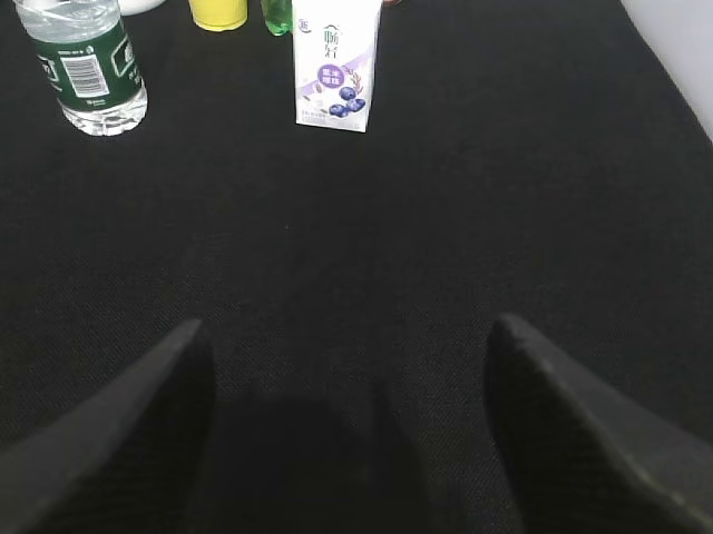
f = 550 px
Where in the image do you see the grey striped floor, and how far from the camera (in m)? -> I don't see a grey striped floor.
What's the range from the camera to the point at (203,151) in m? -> 0.365 metres
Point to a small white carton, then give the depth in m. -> (331,67), 0.350 metres
